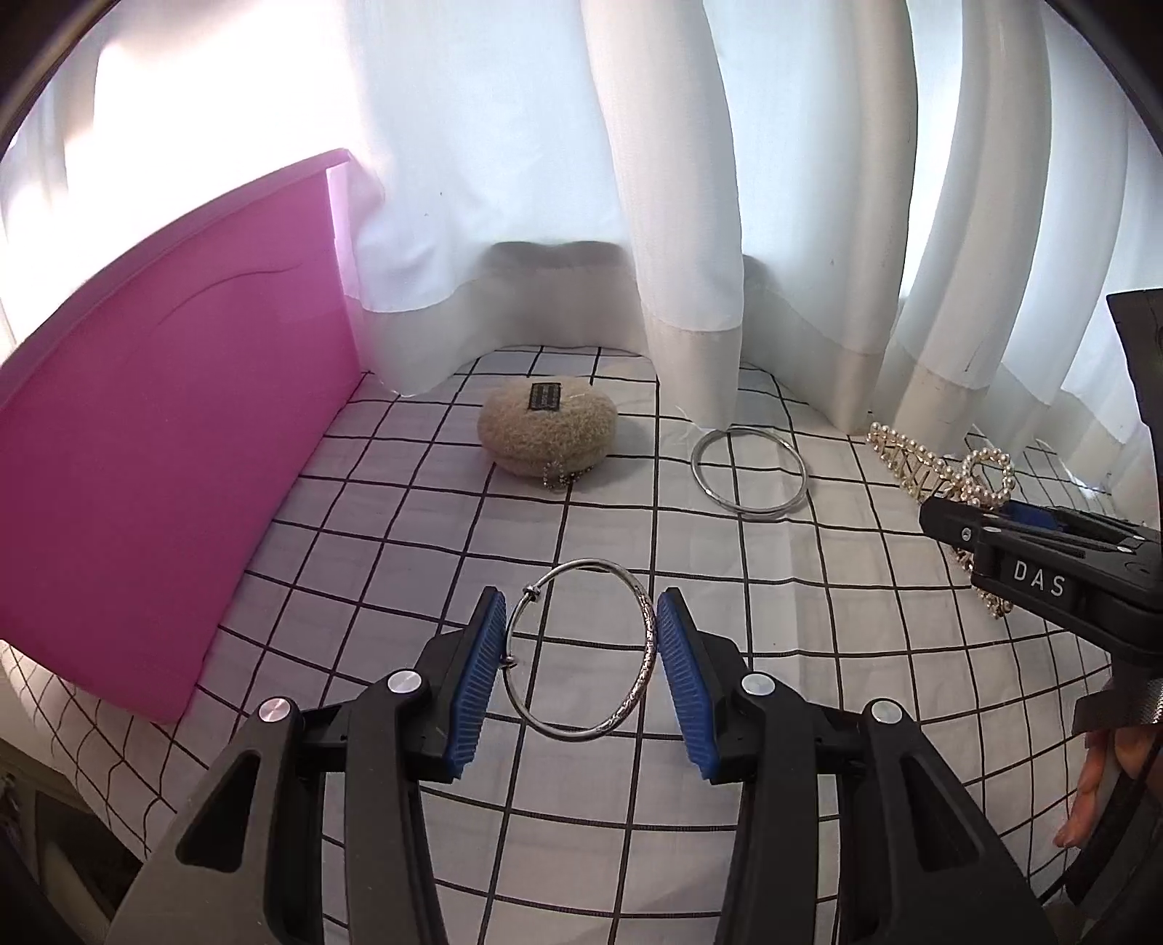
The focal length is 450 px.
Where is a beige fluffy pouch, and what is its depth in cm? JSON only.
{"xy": [545, 432], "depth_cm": 22.8}
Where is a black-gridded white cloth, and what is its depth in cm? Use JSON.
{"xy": [363, 523], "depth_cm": 23.5}
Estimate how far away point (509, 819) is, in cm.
13.7
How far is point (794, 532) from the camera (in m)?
0.226
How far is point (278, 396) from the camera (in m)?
0.220
